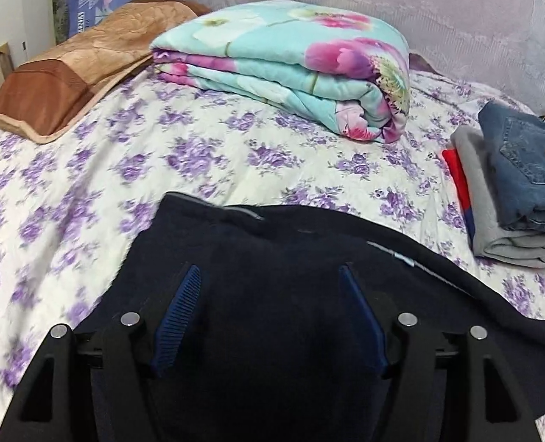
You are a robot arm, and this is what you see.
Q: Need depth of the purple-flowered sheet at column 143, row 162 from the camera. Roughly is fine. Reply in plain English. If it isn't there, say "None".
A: From the lens, the purple-flowered sheet at column 143, row 162 is about 26cm away.
